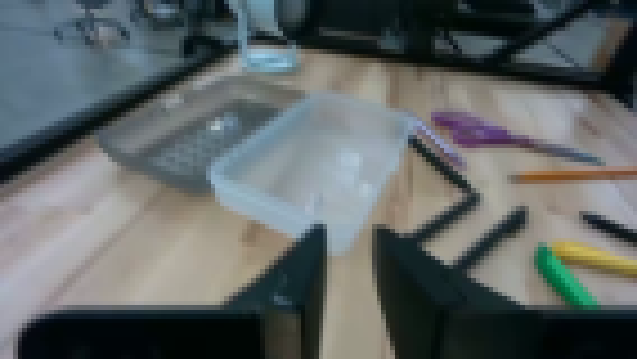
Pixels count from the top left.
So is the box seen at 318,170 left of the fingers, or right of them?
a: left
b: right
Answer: a: left
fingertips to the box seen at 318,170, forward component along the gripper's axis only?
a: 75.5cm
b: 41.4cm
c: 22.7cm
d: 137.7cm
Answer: c: 22.7cm
